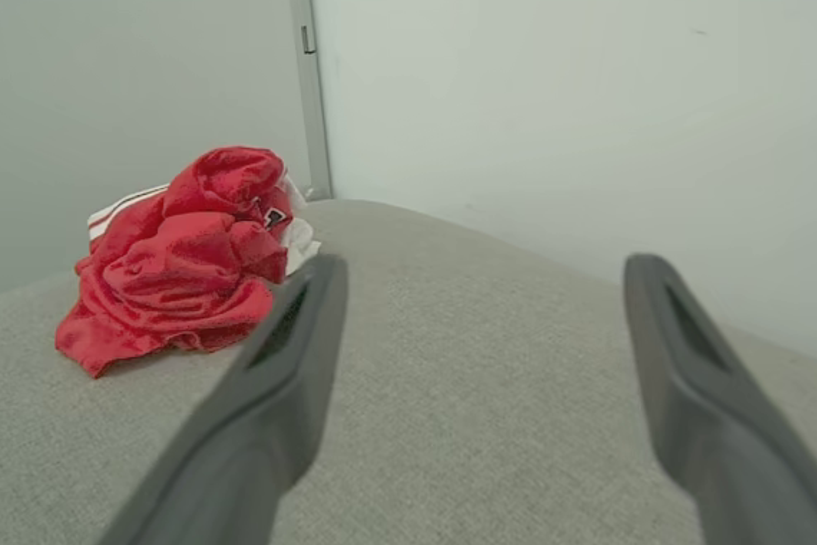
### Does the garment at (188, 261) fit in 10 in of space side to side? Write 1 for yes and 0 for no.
1

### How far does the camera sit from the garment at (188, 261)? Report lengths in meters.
0.392 m

